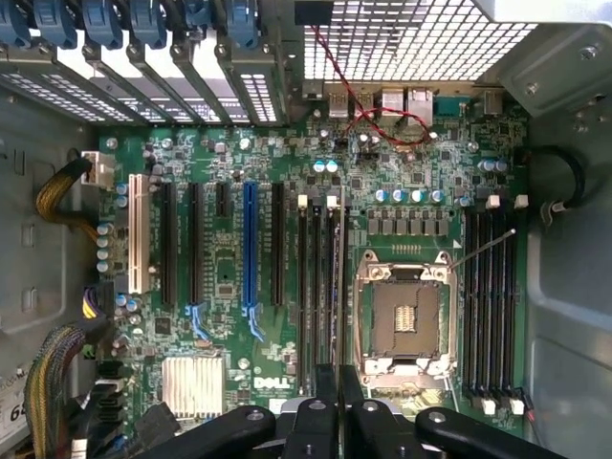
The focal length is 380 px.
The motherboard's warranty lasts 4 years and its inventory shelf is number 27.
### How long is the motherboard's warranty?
4 years

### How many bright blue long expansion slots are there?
one

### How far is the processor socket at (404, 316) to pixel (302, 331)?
about 77mm

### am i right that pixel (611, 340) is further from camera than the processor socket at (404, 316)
no

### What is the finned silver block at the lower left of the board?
a heatsink

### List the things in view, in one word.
electronics

